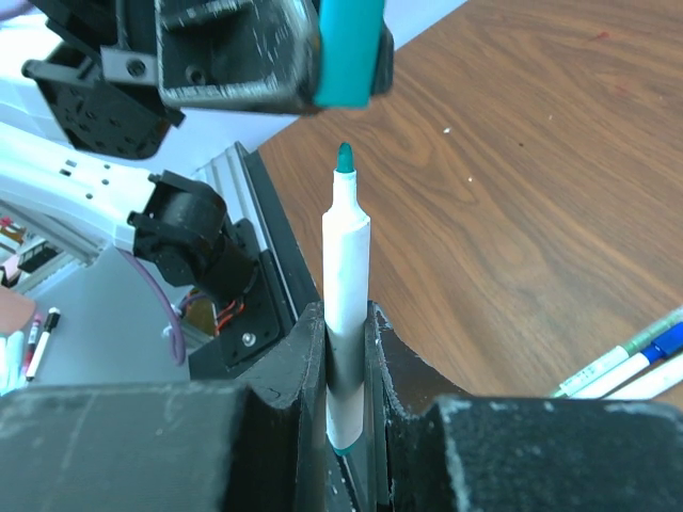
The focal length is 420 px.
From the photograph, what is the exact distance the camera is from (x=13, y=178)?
33.1 centimetres

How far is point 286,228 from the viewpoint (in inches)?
20.50

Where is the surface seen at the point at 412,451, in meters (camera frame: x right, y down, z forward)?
(0.007, 0.022, 0.049)

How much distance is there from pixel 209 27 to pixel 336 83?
0.067 m

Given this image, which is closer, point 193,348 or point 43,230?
point 193,348

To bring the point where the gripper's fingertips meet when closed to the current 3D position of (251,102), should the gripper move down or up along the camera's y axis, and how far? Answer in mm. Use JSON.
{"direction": "up", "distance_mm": 59}

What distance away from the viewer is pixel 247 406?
38 mm

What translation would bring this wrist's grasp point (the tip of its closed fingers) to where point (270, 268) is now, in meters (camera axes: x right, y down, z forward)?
(-0.090, -0.011, 0.332)

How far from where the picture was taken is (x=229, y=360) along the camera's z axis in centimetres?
42.7

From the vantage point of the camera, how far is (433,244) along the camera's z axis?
15.95 inches

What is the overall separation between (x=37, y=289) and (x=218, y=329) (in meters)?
0.475

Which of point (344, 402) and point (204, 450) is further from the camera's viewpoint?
point (344, 402)

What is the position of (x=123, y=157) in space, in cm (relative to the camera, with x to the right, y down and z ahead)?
(-14.5, -6.7, 26.7)

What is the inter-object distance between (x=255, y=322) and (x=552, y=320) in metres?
0.280

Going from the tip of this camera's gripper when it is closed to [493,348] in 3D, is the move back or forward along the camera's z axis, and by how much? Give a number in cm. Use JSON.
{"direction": "forward", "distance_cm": 17.7}

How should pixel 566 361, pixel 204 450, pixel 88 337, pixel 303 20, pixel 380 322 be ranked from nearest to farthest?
pixel 204 450 → pixel 303 20 → pixel 380 322 → pixel 566 361 → pixel 88 337

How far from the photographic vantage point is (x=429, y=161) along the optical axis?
0.469m

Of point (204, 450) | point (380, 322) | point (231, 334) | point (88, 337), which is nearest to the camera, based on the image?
point (204, 450)

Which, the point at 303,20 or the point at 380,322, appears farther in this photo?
the point at 380,322

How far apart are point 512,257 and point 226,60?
0.989ft

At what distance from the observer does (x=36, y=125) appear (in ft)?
0.841

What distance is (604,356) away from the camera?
282 mm

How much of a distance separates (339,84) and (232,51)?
50 millimetres

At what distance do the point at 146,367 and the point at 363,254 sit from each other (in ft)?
1.527

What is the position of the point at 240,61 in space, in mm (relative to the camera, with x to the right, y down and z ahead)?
(-29, -54, 111)

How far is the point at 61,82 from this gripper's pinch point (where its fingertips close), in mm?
210

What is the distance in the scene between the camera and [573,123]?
408mm
